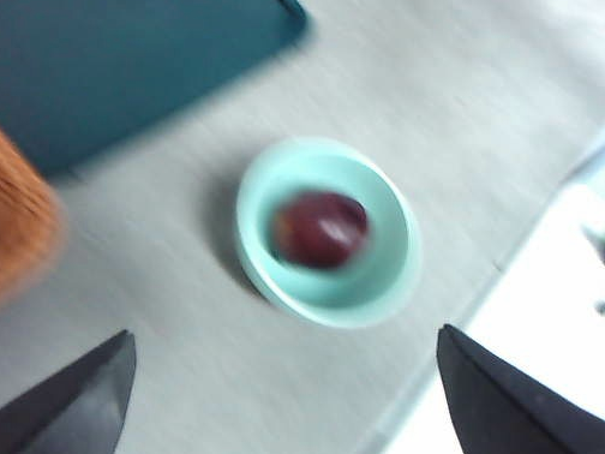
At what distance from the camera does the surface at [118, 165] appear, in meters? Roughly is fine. Roughly 0.36 meters from the viewpoint.
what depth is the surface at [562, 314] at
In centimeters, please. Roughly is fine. I'd say 47 centimeters.
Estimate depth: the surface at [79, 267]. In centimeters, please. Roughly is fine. It's 32 centimeters away.
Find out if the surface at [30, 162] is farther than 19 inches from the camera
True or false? false
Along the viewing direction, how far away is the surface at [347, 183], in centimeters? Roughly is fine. Approximately 38 centimeters.
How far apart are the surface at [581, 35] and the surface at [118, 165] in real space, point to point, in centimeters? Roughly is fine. About 55 centimeters, straight-line.
